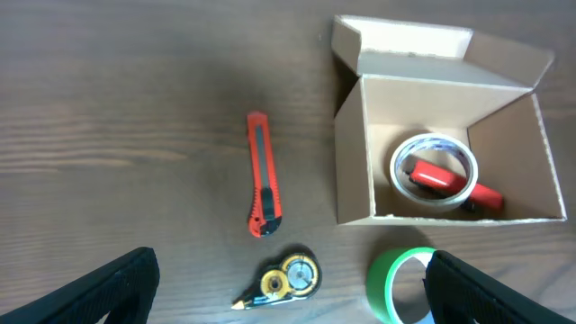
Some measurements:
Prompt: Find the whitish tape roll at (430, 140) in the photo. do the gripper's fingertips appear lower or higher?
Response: The gripper's fingertips are lower in the photo.

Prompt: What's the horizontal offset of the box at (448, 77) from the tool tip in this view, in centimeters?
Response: That's 17.2 cm right.

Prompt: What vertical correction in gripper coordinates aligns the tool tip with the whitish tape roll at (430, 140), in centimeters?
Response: Go 6.3 cm down.

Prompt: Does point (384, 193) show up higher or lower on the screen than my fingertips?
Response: In the picture, point (384, 193) appears higher than the fingertips.

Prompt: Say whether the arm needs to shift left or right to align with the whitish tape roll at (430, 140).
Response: Right, as far as I can tell.

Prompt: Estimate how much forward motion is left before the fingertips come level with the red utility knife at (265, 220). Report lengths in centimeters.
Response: About 19.7 cm, forward only.

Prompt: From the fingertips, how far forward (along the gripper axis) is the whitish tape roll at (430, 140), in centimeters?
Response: It's 26.7 cm.

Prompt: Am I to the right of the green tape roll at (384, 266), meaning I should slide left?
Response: no

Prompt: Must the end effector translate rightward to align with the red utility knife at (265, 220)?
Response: no

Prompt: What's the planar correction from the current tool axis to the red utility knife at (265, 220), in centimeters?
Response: Move 2.8 cm left and 13.1 cm down.

